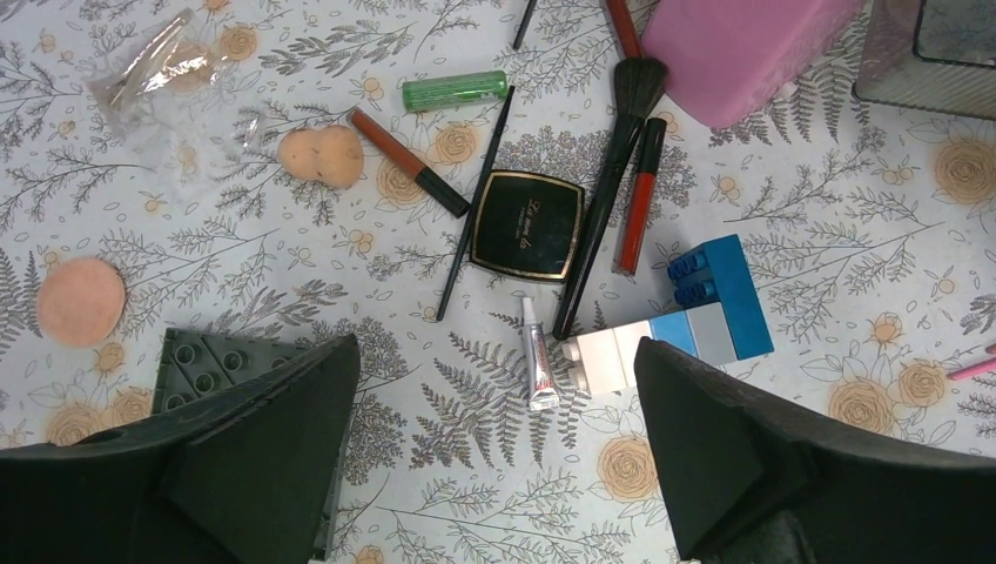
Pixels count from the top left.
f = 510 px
**Question:** If a grasp were aimed at the exact centre of this view, on which side of the gripper would the soft round sponge be, left or right?
**Answer:** Left

**Question:** If the arm is centered on the soft round sponge and needs to be centered on the glossy black square compact, does it move right or left in the camera view?
**Answer:** Right

**Question:** Suppose the gripper picks items starting from the bottom of the frame and working up. Which of the soft round sponge or the green tube does it pick first?
**Answer:** The soft round sponge

